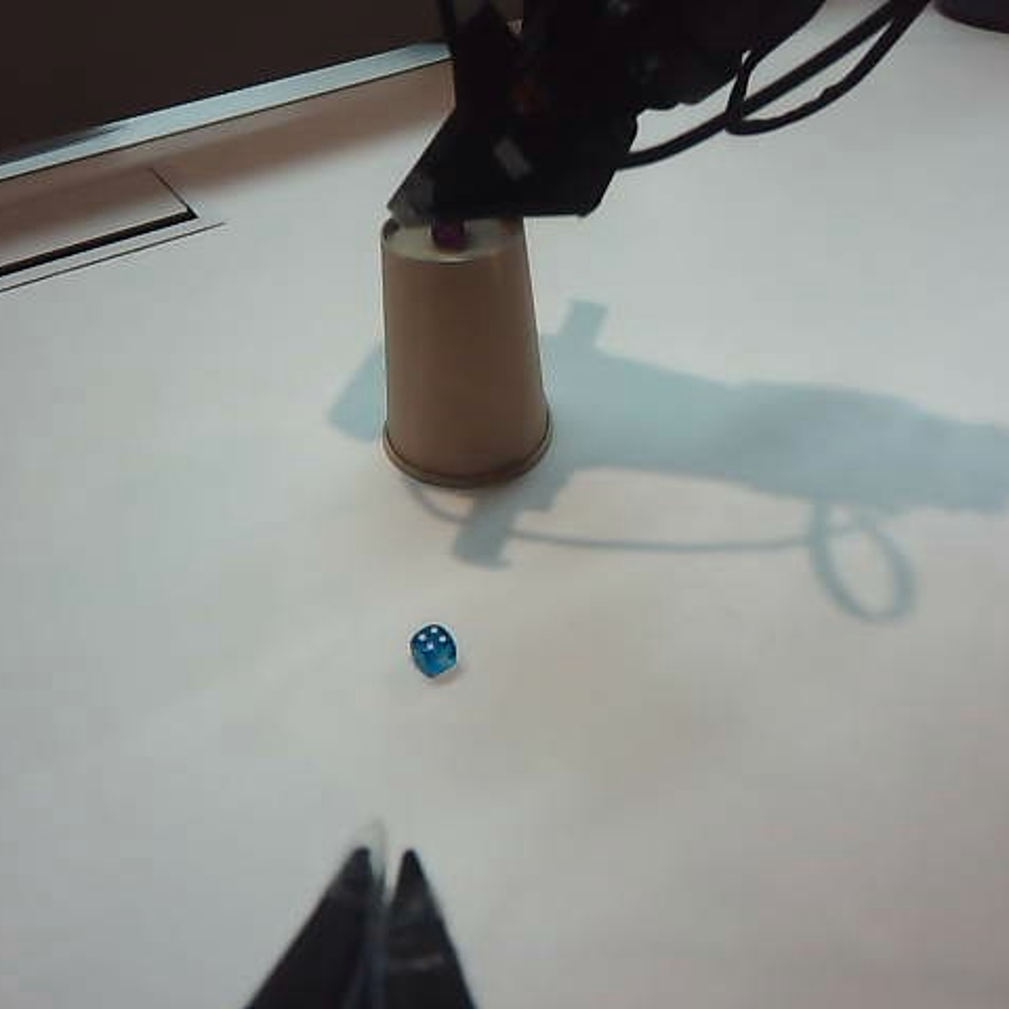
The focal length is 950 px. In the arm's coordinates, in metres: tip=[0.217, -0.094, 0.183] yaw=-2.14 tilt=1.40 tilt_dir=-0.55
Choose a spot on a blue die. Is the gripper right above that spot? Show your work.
Blue die: at (429, 646)
Going straight down, the gripper lands: below the picture
Offset right in the picture ~ -0.024 m
Offset up in the picture ~ 0.162 m
Picture right, in the arm's axes = (cos(yaw), sin(yaw)) = (cos(-2.14), sin(-2.14)) = (-0.539, -0.842)
Picture up, in the arm's axes = (-sin(yaw), cos(yaw)) = (0.842, -0.539)
Move = offset right * picture right + offset up * picture up = -0.024 * (-0.539, -0.842) + 0.162 * (0.842, -0.539) = (0.149, -0.067) m
Goal = tip + move = (0.217, -0.094) + (0.149, -0.067) = (0.366, -0.161) m
Length of the move = sqrt(0.149**2 + (-0.067)**2) = 0.163 m
Lined up (within 0.02 m)? 0.163 >= 0.02, so no
